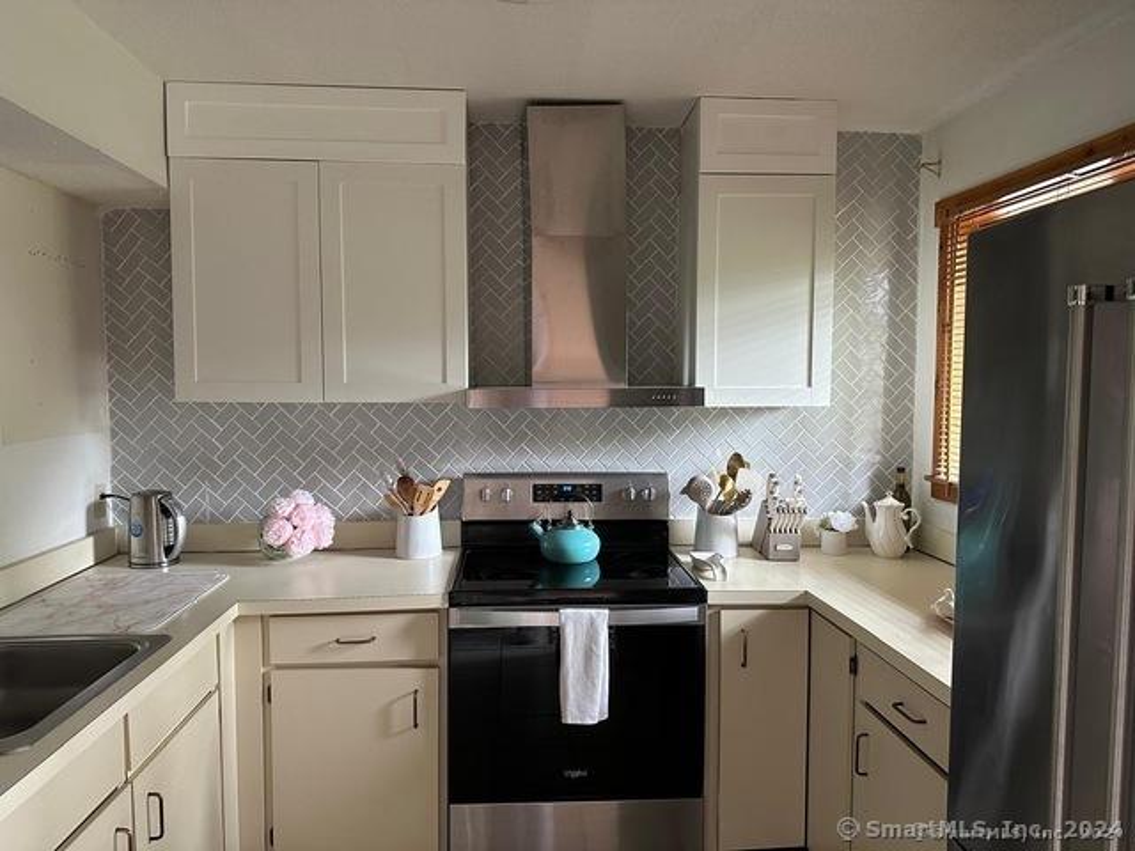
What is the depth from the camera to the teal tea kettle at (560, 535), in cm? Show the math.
Edge pixels: (534, 536), (599, 536)
Actual span across the view ≈ 20.5 cm
Span in the image = 599 - 534 = 65 px
Focal length ≈ 750 px
Distance = focal length * actual span / span in the image = 750 * 20.5 / 65 = 236.5 cm
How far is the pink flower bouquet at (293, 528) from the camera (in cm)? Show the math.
Edge pixels: (261, 523), (335, 523)
Actual span across the view ≈ 23.5 cm
Span in the image = 335 - 261 = 74 px
Distance = focal length * actual span / span in the image = 750 * 23.5 / 74 = 238.2 cm
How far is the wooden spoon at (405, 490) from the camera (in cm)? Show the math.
Edge pixels: (406, 472), (406, 506)
Actual span across the view ≈ 10.8 cm
Span in the image = 506 - 472 = 34 px
Distance = focal length * actual span / span in the image = 750 * 10.8 / 34 = 238.2 cm
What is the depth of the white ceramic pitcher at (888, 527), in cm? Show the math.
Edge pixels: (891, 495), (891, 558)
Actual span across the view ≈ 21.2 cm
Span in the image = 558 - 495 = 63 px
Distance = focal length * actual span / span in the image = 750 * 21.2 / 63 = 252.4 cm
